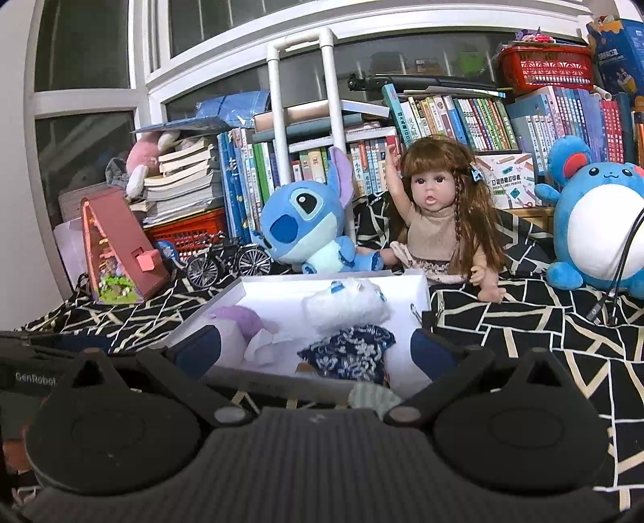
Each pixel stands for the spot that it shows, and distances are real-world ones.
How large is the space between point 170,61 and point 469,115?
2.833 ft

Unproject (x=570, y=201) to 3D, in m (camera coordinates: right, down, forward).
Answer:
(0.362, -0.081, 0.313)

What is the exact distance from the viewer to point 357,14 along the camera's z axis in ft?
1.816

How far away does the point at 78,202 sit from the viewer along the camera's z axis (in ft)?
1.983

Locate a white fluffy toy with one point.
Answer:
(346, 304)

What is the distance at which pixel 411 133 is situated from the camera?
0.502 m

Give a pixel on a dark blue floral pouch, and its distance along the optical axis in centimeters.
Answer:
(348,350), 26.3 centimeters

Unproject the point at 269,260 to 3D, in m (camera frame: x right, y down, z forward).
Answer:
(-0.093, 0.005, 0.570)

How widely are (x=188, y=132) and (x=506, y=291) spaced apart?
2.243ft

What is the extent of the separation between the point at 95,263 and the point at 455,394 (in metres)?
0.726

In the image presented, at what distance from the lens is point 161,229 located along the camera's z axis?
0.628 m

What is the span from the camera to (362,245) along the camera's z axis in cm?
55.1

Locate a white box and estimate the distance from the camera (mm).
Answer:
(423, 290), 377 mm

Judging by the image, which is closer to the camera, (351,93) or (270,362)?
(270,362)

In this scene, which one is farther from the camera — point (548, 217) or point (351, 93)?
point (351, 93)

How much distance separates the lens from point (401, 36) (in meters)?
0.603

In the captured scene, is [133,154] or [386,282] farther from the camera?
[133,154]

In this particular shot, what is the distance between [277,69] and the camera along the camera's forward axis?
0.493 meters

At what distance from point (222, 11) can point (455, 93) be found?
0.818m

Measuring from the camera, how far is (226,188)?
0.584 metres
